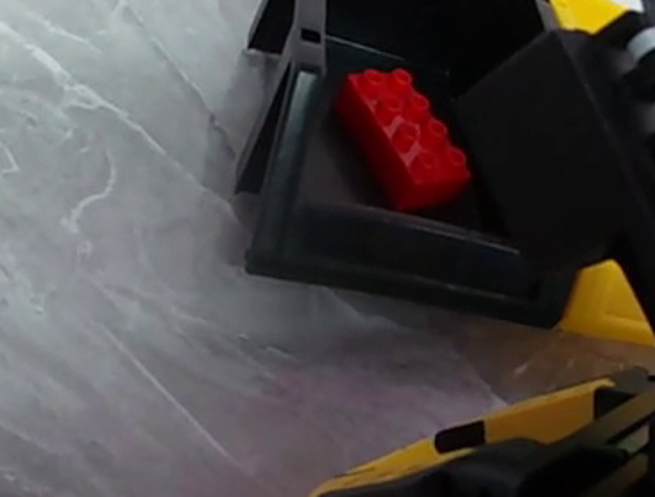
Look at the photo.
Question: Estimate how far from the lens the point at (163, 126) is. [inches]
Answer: The depth is 11.8 in.

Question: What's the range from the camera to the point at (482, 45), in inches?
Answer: I'd estimate 14.2 in.

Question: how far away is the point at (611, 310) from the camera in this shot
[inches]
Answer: The depth is 10.8 in.

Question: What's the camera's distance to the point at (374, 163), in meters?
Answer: The camera is 0.319 m from the point at (374, 163).

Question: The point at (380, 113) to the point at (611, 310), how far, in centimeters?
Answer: Approximately 12.5 cm.

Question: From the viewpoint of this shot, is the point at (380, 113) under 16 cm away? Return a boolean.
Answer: false

